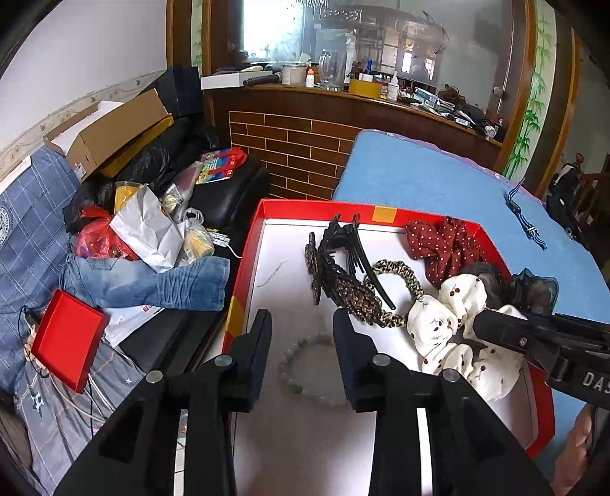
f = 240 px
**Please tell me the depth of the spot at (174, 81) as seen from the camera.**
Maybe 69.3 centimeters.

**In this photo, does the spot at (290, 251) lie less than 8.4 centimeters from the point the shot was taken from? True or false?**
false

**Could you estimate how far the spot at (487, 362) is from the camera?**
The camera is 10.0 centimeters from the spot at (487, 362).

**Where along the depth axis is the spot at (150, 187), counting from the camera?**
Maybe 59.0 centimeters.

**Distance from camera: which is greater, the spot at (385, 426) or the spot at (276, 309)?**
It's the spot at (276, 309).

